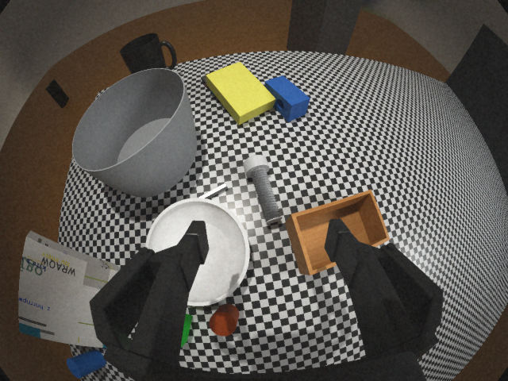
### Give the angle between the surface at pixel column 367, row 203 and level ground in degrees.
About 90°

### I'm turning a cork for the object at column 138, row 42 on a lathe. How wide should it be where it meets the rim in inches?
About 3.1in

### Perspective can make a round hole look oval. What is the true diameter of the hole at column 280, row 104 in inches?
About 0.7in

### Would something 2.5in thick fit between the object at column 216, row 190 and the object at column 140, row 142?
Nope

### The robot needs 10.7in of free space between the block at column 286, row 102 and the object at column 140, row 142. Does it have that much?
Nope

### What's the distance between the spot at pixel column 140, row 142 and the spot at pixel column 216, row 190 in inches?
About 6.6in

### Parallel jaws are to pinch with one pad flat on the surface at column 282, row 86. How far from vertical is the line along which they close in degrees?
About 0°

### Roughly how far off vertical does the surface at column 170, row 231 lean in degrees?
About 48°

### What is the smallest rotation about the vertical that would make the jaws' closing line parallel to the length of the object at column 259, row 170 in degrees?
About 74°

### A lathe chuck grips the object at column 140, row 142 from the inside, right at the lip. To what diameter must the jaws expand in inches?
About 6.4in

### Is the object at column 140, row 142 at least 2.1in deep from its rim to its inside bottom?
Yep

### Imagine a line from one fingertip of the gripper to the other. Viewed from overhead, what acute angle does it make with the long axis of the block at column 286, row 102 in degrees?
About 58°

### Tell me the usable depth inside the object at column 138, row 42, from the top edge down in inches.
About 4.2in

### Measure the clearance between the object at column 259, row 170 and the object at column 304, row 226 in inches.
About 0.2in

